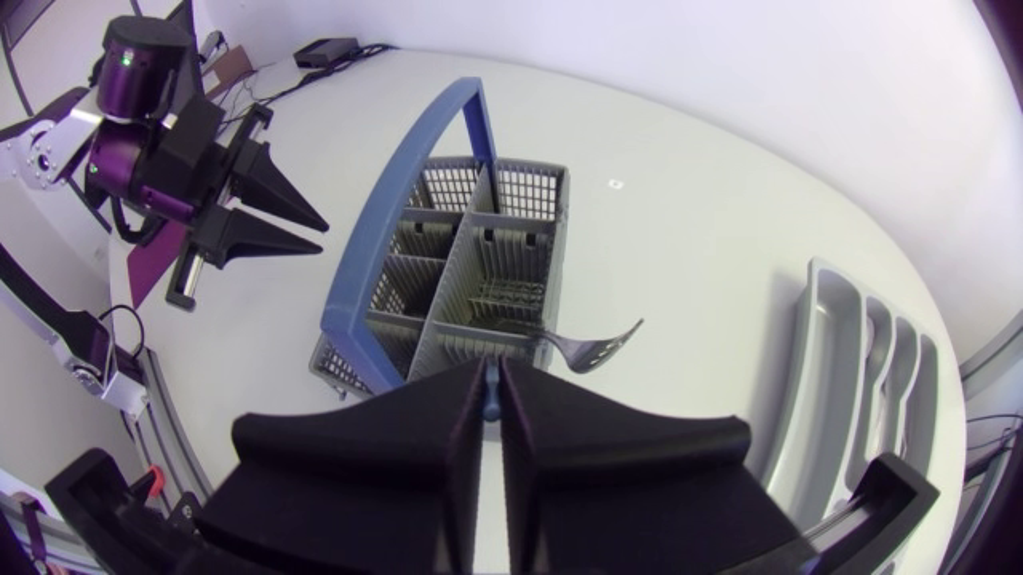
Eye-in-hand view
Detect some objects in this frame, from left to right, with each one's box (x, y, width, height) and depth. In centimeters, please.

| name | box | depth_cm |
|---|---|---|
| black power adapter | [294, 38, 66, 31] | 83.2 |
| gray cutlery basket | [310, 78, 259, 318] | 32.7 |

